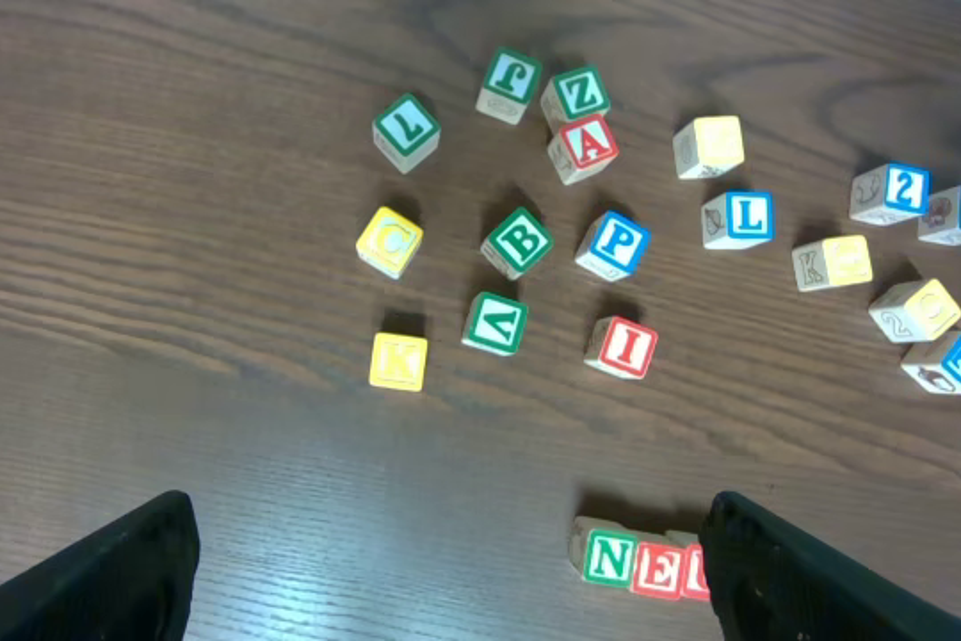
Prompt: From the hand camera, give the green-faced cube located at (408,130)'s vertical offset from the gripper centerline.
Response: Up: 2.3 cm.

Prompt: In the left-right direction, how far is the yellow cube located at (392,237) from the fingers?
Response: Left: 3.1 cm.

Prompt: Forward gap along the tool axis between gripper tips and the red-faced cube located at (621,348)?
Response: Around 23.1 cm.

Prompt: For the next grasp on the red-faced cube located at (621,348), shift left or shift right?
Response: Right.

Prompt: how far do I still have to push forward to be even with the green-faced cube located at (408,130)
Response: Around 28.7 cm.

Prompt: Is the gripper going to be short of the yellow cube located at (392,237) even after moving 50 cm in the direction it points? True or false?
Response: False.

Prompt: For alignment with the green-faced cube located at (408,130), is a left correction of the hand required? True or false?
Response: True.

